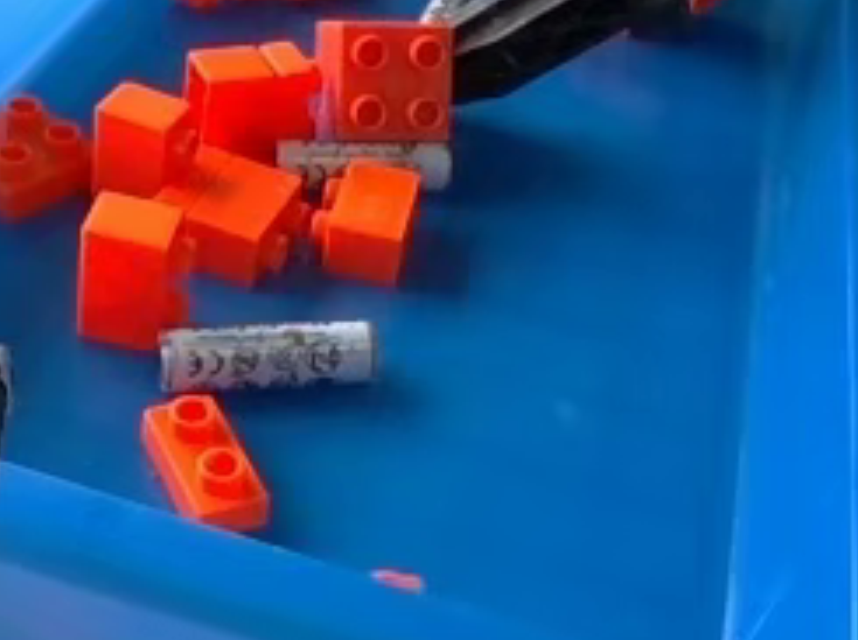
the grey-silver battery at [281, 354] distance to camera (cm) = 28.7
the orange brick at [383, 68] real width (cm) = 3.2
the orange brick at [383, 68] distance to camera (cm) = 34.8
